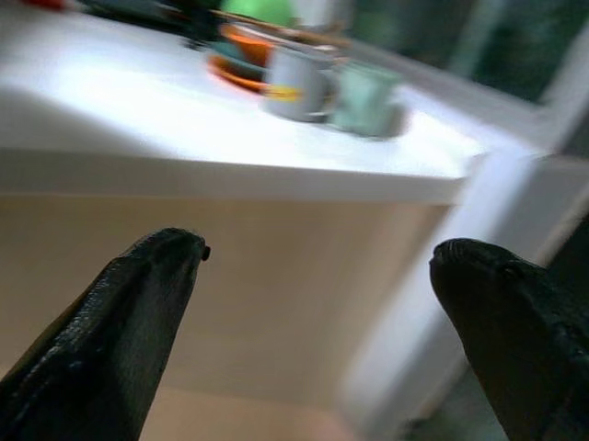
1. Which has the lower depth value, the white worktop seen at (185,138) or the pale green cup seen at (363,96)? Use a full sentence.
Depth-wise, of the white worktop seen at (185,138) and the pale green cup seen at (363,96), the nearer is the white worktop.
2. Measure how far the grey cup seen at (294,83) and the white worktop seen at (185,138) are from each other. (Unit: centimetres) Use a full sentence.
The white worktop seen at (185,138) lies at a distance from the grey cup seen at (294,83) of about 16.8 cm.
3. whats closer to the camera the orange-rimmed dish seen at (236,79) or the grey cup seen at (294,83)
Use a full sentence.
Of the grey cup seen at (294,83) and the orange-rimmed dish seen at (236,79), the one nearer the lens is the grey cup.
4. What is the distance between the orange-rimmed dish seen at (236,79) and the surface at (529,175), measured point to point? (Unit: centimetres) Use a full sentence.
distance from the orange-rimmed dish seen at (236,79) to the surface at (529,175) is roughly 37.0 cm
